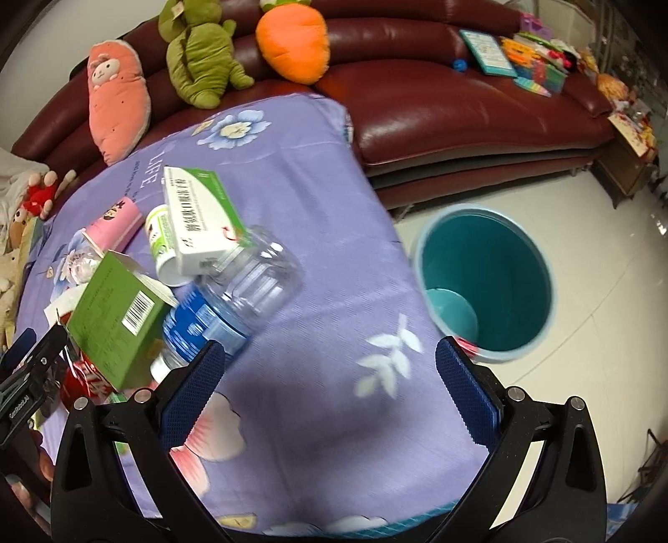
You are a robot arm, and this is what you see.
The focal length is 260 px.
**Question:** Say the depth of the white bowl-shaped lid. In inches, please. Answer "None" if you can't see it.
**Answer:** None

**Question:** farther from camera: the spot at pixel 308,53 or the spot at pixel 389,460?
**Answer:** the spot at pixel 308,53

**Question:** If I'm looking through this camera, how far away is the teal bin? In inches, please. Answer "None" if you can't see it.
**Answer:** about 17 inches

